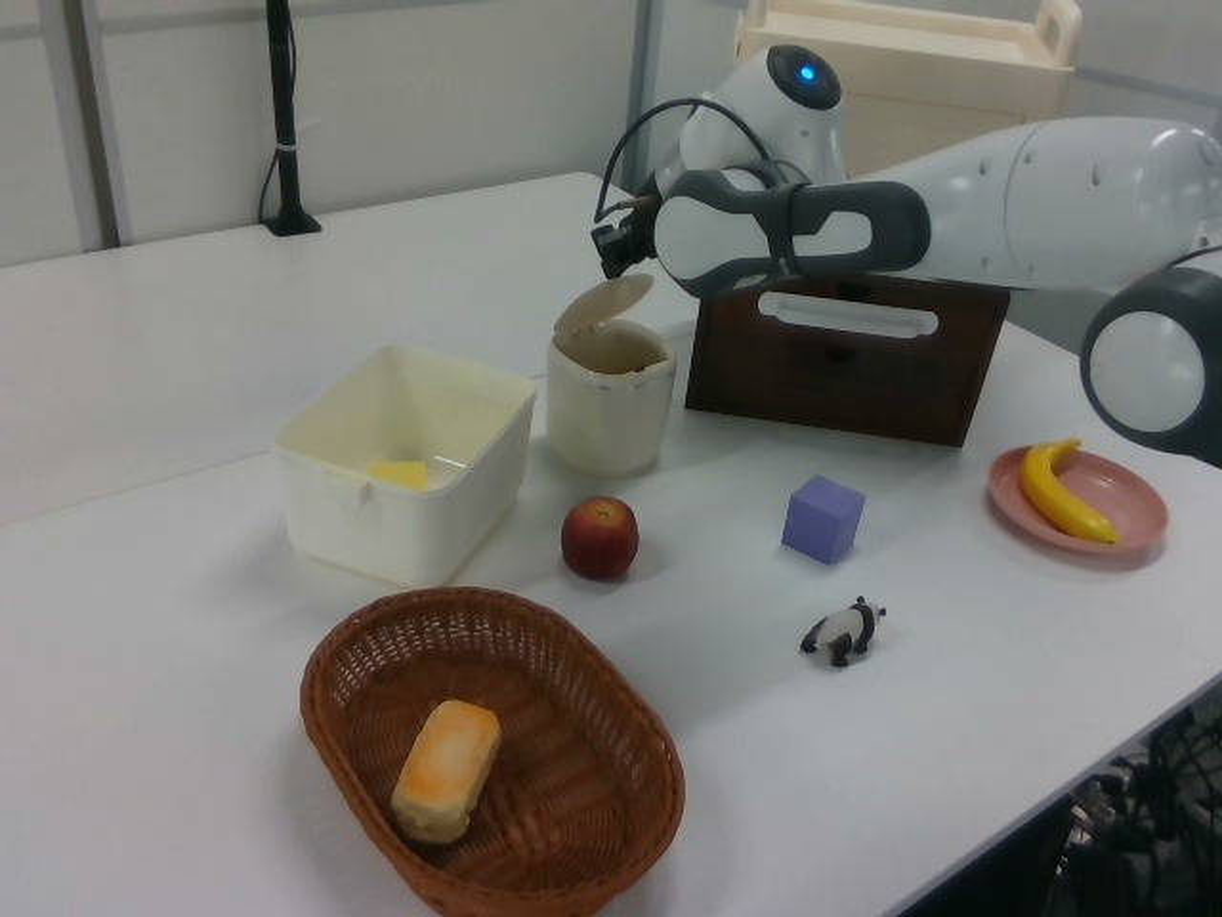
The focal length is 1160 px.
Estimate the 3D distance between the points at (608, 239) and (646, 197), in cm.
6.2
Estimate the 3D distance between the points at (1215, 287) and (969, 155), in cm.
20.1
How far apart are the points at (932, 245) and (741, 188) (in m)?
0.18
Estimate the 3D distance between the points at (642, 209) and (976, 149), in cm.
39.5
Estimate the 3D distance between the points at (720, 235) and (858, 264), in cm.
12.2
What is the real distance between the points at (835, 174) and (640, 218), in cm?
22.1
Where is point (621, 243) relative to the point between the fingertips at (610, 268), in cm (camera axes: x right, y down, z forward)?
1.2, -1.8, -4.4
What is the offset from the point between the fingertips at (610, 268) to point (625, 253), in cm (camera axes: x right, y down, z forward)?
1.6, -0.8, -4.8
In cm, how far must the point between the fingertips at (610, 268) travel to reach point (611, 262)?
6.3
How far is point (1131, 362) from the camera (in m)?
0.63
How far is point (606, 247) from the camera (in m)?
1.13
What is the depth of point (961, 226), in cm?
76.7
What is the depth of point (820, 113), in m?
0.93
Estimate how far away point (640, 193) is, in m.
1.10
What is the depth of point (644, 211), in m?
1.10
